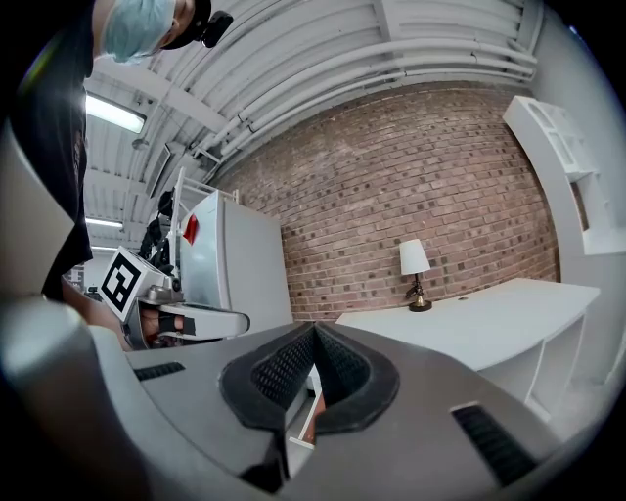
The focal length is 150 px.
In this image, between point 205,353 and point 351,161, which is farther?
point 351,161

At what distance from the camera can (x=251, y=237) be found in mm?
865

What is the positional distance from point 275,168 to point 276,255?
36.10 inches

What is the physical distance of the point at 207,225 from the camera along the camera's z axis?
0.665m

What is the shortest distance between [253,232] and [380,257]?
0.821m

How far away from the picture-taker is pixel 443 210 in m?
0.741

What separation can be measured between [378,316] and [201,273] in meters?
1.013

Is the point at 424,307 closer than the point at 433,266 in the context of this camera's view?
Yes

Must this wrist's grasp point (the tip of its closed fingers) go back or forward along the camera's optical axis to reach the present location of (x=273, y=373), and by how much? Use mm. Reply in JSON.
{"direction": "back", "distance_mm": 50}

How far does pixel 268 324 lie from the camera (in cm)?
82.3

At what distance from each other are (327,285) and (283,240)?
1.723 ft

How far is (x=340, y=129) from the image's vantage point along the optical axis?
1.088 m

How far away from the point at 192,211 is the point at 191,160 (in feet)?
4.553

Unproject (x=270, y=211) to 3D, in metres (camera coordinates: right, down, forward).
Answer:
(-0.399, -0.334, 1.323)

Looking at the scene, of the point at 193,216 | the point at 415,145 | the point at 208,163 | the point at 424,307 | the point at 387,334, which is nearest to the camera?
the point at 387,334

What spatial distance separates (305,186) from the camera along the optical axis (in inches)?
46.53

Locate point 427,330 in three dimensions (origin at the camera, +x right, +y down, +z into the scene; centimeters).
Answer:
(47.0, 33.9, 46.5)

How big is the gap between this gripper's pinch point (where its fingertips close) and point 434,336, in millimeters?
620

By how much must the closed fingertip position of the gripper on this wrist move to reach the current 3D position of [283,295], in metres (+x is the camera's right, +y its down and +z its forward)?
(-0.212, 0.292, 0.925)

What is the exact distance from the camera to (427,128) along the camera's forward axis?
77.6 cm

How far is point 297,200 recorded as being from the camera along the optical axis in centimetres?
120.3

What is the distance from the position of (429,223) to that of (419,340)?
69.6 centimetres

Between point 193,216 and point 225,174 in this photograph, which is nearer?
point 193,216

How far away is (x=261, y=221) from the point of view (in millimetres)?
979

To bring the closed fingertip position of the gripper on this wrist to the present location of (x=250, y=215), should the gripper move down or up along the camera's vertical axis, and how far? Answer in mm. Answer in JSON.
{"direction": "up", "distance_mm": 257}

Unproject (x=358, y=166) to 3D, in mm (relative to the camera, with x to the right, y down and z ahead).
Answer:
(341, -610, 1003)

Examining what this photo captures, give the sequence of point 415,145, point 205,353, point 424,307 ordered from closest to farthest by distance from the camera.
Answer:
point 205,353 < point 424,307 < point 415,145
